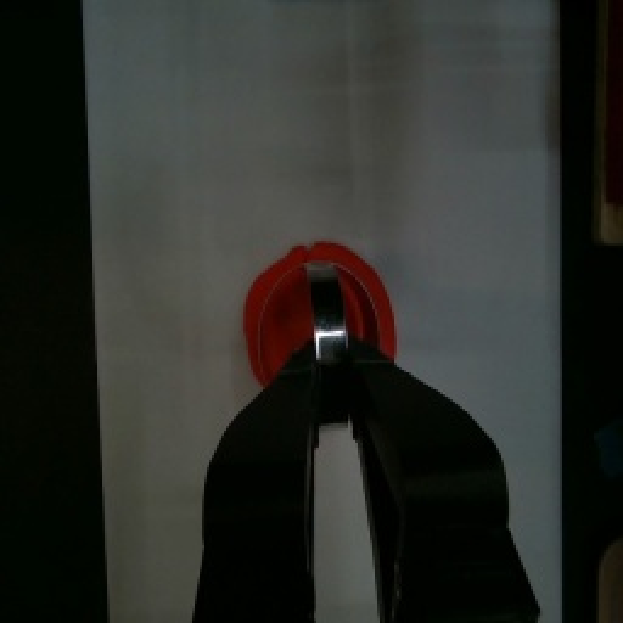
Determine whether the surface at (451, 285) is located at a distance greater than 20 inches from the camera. no
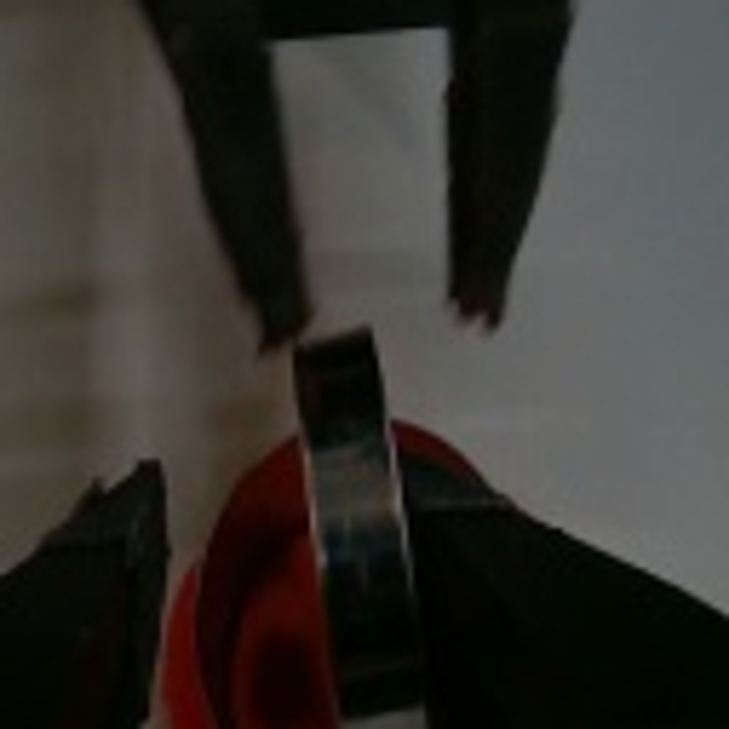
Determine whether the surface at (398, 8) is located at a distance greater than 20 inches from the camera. no
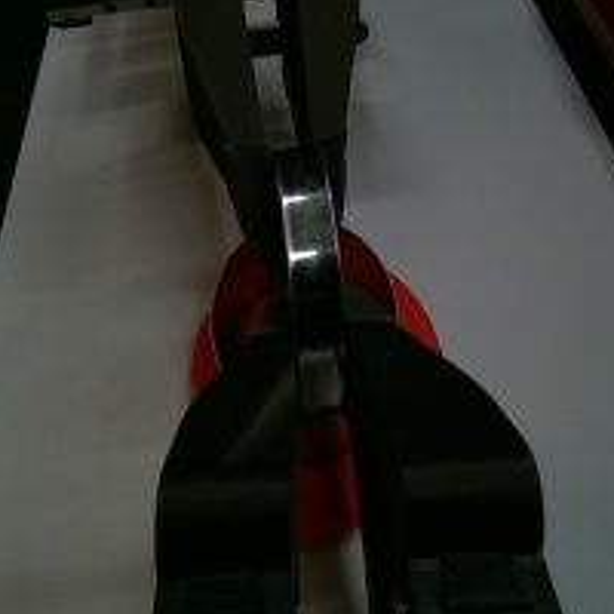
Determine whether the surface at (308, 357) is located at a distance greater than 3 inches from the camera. yes
